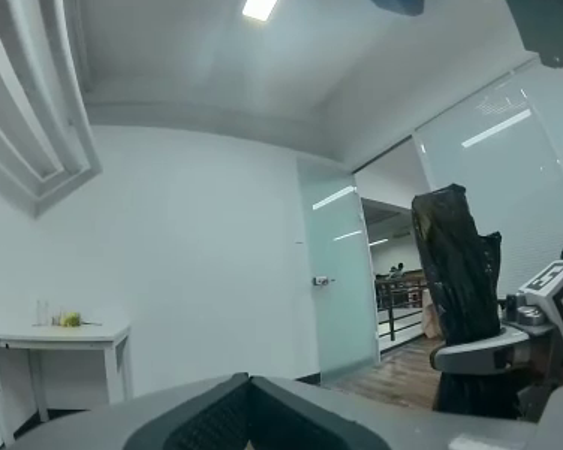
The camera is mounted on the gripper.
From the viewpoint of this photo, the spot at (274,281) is 2.02 m away.
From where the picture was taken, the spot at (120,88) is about 1.98 m away.
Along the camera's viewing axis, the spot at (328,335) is 2.12 m out.
